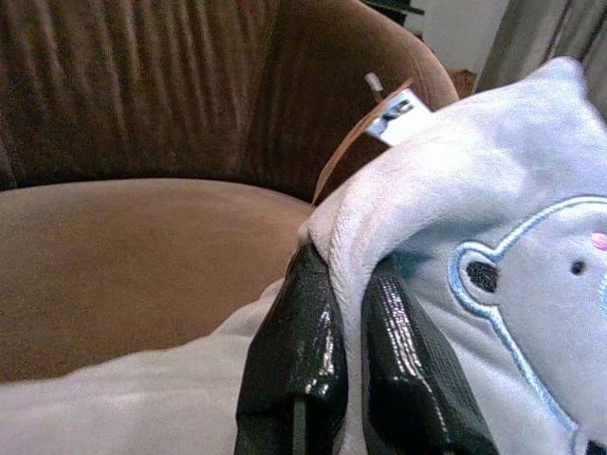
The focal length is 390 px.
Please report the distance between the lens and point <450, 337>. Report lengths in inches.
4.0 in

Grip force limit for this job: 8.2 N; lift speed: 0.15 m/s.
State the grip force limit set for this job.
8.2 N

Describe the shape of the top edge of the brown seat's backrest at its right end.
It is rounded, curving downward toward the right.

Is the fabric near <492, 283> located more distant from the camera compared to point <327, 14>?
no

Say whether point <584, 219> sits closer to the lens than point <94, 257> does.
yes

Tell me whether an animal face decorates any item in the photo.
Yes, there is an animal face outlined in blue on the pale fabric.

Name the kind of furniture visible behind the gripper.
It is a brown upholstered seat, like a sofa or armchair.

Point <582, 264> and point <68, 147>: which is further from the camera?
point <68, 147>

